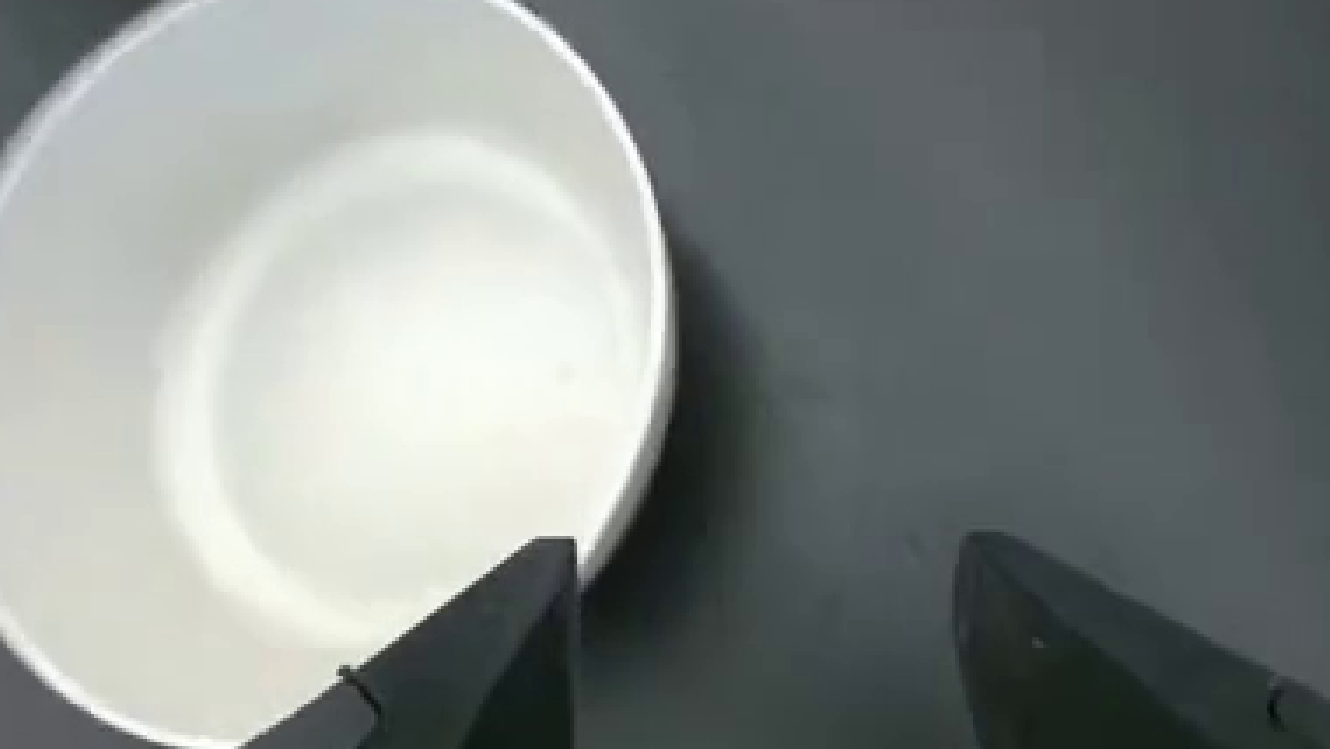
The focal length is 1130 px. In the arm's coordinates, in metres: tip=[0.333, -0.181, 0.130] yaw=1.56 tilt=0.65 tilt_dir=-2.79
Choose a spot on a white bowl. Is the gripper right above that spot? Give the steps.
White bowl: at (306, 383)
Where the gripper would land: (881, 626)
Gap right in the image ≈ -0.139 m
Gap up in the image ≈ 0.061 m
Image right, in the arm's axes = (cos(yaw), sin(yaw)) = (cos(1.56), sin(1.56)) = (0.011, 1.000)
Image up, in the arm's axes = (-sin(yaw), cos(yaw)) = (-1.000, 0.011)
Move = gap right × image right + gap up × image up = -0.139 × (0.011, 1.000) + 0.061 × (-1.000, 0.011) = (-0.063, -0.138) m
Goal = tip + move = (0.333, -0.181) + (-0.063, -0.138) = (0.270, -0.319) m
Distance to move = √((-0.063)² + (-0.138)²) = 0.152 m
Lined up (within 0.02 m)? 0.152 ≥ 0.02, so no
